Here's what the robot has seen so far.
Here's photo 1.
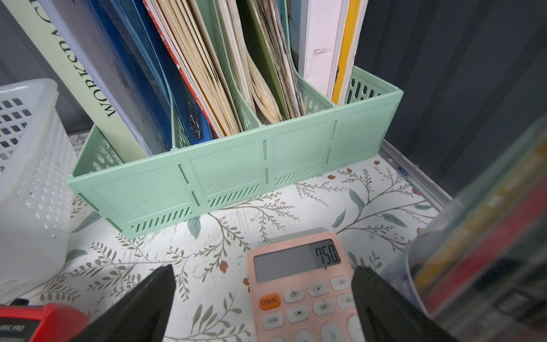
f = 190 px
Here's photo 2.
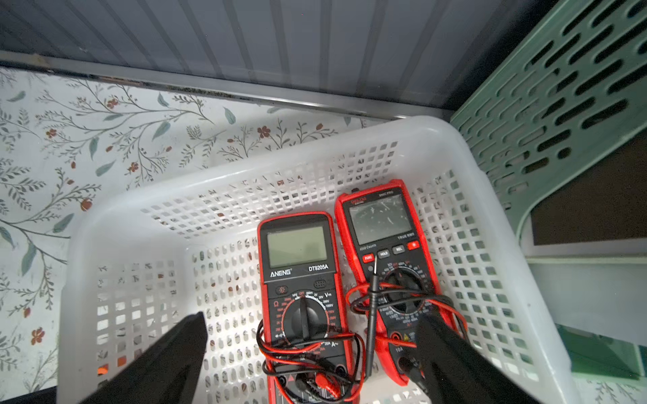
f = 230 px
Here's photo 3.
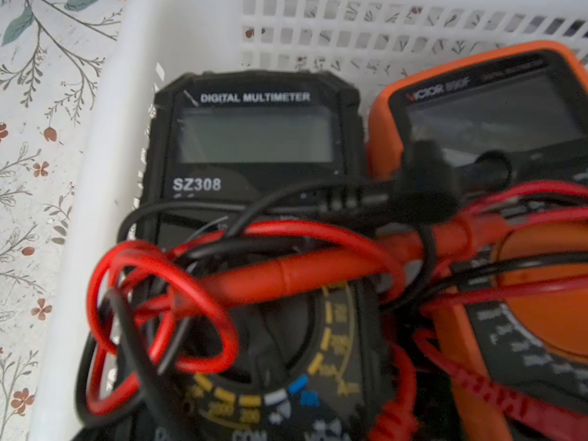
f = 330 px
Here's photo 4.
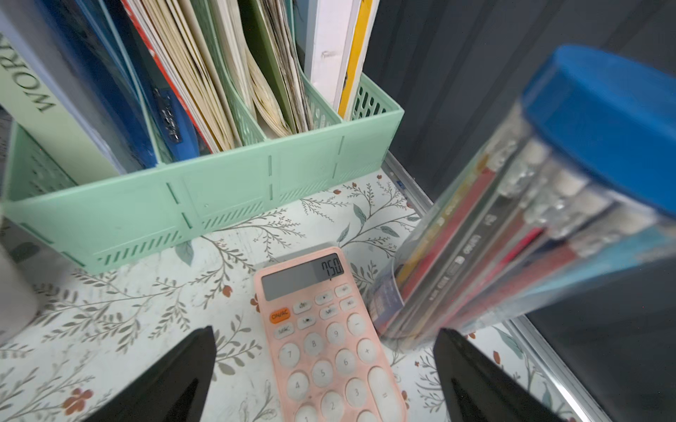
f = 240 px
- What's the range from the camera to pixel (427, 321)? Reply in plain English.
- It's roughly 0.15 m from the lens.
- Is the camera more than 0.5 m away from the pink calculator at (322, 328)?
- No
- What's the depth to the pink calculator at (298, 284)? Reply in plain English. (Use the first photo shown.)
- Estimated at 0.17 m.
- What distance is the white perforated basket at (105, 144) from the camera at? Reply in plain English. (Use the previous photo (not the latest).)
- Looks like 0.12 m.
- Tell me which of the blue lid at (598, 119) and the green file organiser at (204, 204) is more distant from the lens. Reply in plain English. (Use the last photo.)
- Looks like the green file organiser.
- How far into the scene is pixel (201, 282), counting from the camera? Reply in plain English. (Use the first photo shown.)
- 0.18 m from the camera.
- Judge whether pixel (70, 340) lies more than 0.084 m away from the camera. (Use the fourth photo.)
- Yes
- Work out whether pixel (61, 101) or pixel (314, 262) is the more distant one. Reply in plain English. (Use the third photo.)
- Pixel (61, 101) is the more distant one.
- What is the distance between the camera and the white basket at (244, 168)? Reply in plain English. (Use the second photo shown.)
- I'd estimate 0.20 m.
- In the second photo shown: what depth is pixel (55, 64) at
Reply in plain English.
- Roughly 0.38 m from the viewpoint.
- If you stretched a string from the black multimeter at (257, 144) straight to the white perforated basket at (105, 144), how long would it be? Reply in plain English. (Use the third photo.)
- Approximately 0.06 m.
